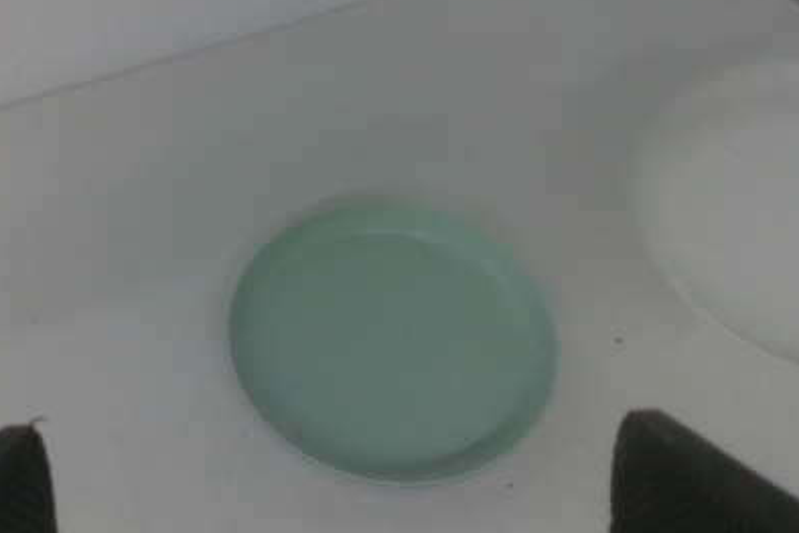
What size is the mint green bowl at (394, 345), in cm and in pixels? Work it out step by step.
Actual size ≈ 18.7 cm
Edge pixels: (230, 344), (556, 344)
Size in pixels = 556 − 230 = 326 px
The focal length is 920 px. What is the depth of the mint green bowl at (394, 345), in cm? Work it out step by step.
Distance from the camera = focal length × actual size ÷ size in pixels = 920 × 18.7 ÷ 326 = 52.8 cm
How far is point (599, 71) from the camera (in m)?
0.696
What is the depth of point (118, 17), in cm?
63.1
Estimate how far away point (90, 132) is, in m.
0.627
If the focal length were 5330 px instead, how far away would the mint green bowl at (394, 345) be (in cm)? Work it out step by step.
Distance from the camera = focal length × actual size ÷ size in pixels = 5330 × 18.7 ÷ 326 = 305.7 cm
